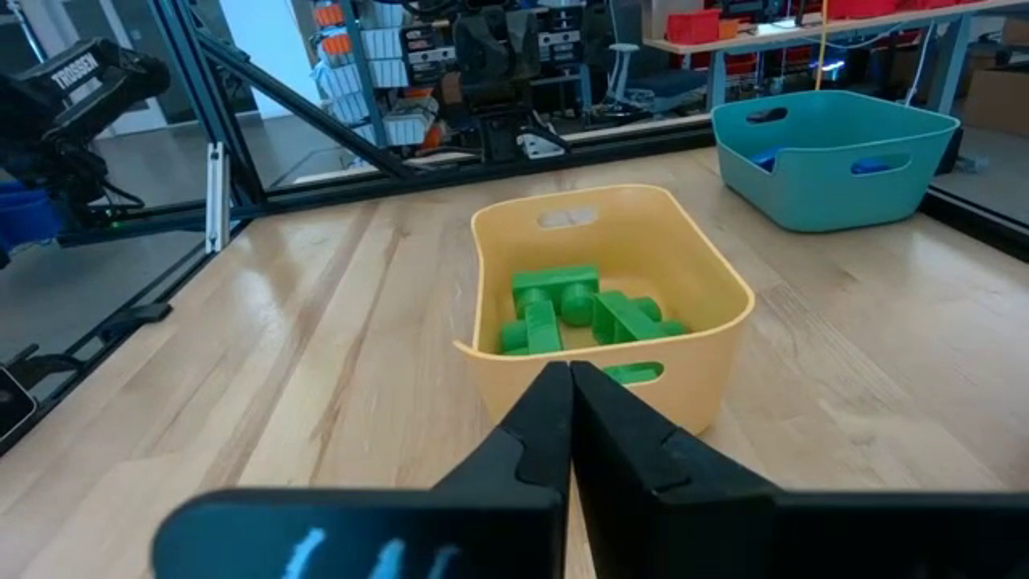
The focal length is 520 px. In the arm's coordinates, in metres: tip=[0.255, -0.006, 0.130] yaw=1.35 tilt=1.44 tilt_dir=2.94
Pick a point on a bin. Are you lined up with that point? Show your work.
Bin: pixel (640, 240)
Where the gripper would land, going straight down: below the image
Offset right in the image ≈ 0.067 m
Offset up in the image ≈ 0.267 m
Image right, in the arm's axes = (cos(yaw), sin(yaw)) = (cos(1.35), sin(1.35)) = (0.219, 0.976)
Image up, in the arm's axes = (-sin(yaw), cos(yaw)) = (-0.976, 0.219)
Move = offset right × image right + offset up × image up = 0.067 × (0.219, 0.976) + 0.267 × (-0.976, 0.219) = (-0.246, 0.124) m
Goal = tip + move = (0.255, -0.006) + (-0.246, 0.124) = (0.009, 0.118) m
Length of the move = √((-0.246)² + 0.124²) = 0.275 m
Lined up (within 0.02 m)? 0.275 ≥ 0.02, so no
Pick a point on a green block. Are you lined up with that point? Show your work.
Green block: pixel (563, 287)
Where the gripper would land, going straight down: below the image
Offset right in the image ≈ 0.006 m
Offset up in the image ≈ 0.232 m
Image right, in the arm's axes = (cos(yaw), sin(yaw)) = (cos(1.35), sin(1.35)) = (0.219, 0.976)
Image up, in the arm's axes = (-sin(yaw), cos(yaw)) = (-0.976, 0.219)
Move = offset right × image right + offset up × image up = 0.006 × (0.219, 0.976) + 0.232 × (-0.976, 0.219) = (-0.225, 0.057) m
Goal = tip + move = (0.255, -0.006) + (-0.225, 0.057) = (0.030, 0.051) m
Length of the move = √((-0.225)² + 0.057²) = 0.232 m
Lined up (within 0.02 m)? 0.232 ≥ 0.02, so no
